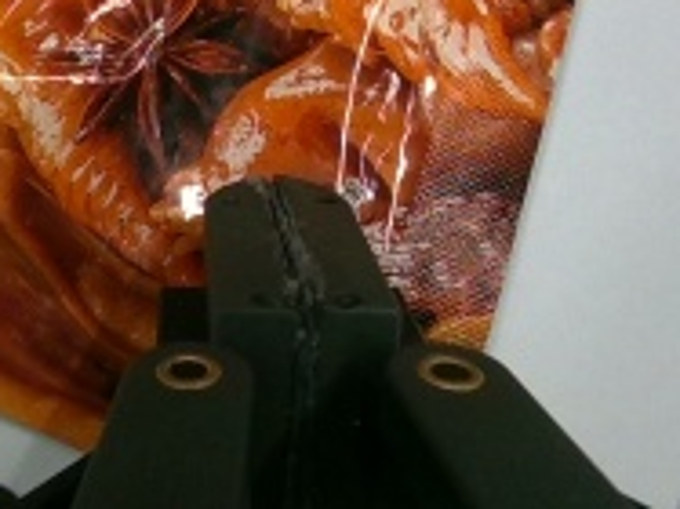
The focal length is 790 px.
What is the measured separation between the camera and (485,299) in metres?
0.120

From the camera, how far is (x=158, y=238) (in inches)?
4.41

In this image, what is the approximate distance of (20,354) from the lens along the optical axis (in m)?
0.106

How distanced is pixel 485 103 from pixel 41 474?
0.085 m

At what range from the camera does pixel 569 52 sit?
141mm

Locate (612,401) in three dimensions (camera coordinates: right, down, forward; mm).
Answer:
(38, 21, 122)

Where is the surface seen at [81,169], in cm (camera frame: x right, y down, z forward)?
(-3.7, -1.2, 10.9)

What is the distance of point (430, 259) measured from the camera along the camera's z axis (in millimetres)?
118

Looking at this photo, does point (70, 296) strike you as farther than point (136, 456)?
Yes

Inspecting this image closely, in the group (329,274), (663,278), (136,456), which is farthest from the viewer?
(663,278)

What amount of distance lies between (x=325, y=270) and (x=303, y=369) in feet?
0.035

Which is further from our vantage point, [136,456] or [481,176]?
[481,176]

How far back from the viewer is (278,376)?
0.254 ft

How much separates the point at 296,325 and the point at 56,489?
2.6 centimetres

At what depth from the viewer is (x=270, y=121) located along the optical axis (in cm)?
11.7

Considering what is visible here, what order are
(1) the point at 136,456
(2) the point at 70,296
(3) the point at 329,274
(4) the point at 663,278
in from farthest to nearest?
1. (4) the point at 663,278
2. (2) the point at 70,296
3. (3) the point at 329,274
4. (1) the point at 136,456

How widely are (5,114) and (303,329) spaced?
0.199 feet

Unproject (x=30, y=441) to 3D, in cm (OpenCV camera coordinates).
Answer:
(-4.3, 2.6, 10.6)

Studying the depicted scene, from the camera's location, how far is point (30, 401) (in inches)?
4.16

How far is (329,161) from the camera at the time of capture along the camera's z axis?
118 millimetres

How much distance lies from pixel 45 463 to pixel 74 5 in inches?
2.66

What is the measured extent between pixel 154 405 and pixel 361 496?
1.05 inches

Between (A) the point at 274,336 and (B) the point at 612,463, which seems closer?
(A) the point at 274,336
